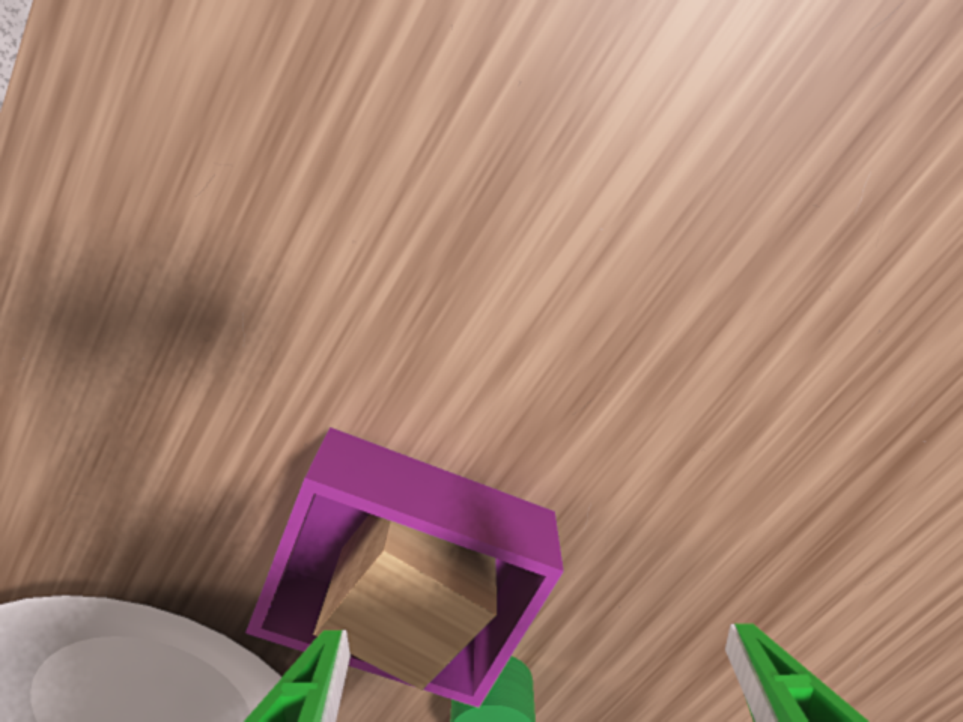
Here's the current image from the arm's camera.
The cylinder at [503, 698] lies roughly 193 millimeters from the fingertips.
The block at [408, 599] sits 118 millimeters from the gripper's fingertips.
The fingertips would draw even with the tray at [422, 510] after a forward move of 103 millimeters.
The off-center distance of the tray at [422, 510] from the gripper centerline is 33 millimeters left.
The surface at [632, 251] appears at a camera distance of 231 millimeters.
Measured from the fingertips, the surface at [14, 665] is 321 millimeters away.
